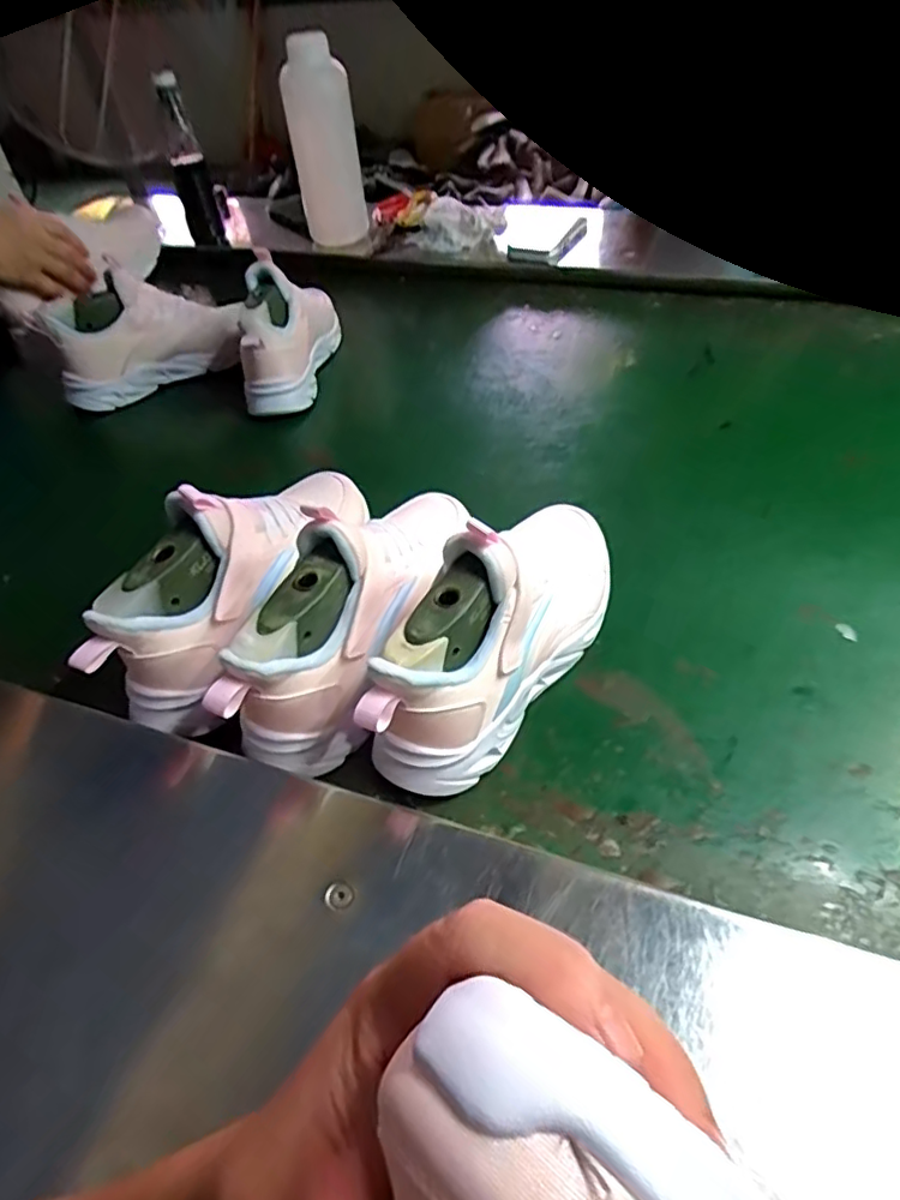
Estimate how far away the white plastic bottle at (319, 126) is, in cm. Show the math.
Opposite edges: (302, 32), (346, 247)
Real size across the line of sight ≈ 30.6 cm
Apparent size = √((346 − 302)² + (247 − 32)²) = 219 px
Focal length ≈ 680 px
Distance from the camera = focal length × real size / apparent size = 680 × 30.6 / 219 = 95.0 cm
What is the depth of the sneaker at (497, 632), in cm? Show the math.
Opposite edges: (578, 507), (397, 787)
Real size across the line of sight ≈ 22.0 cm
Apparent size = √((578 − 397)² + (787 − 507)²) = 333 px
Distance from the camera = focal length × real size / apparent size = 680 × 22.0 / 333 = 44.9 cm
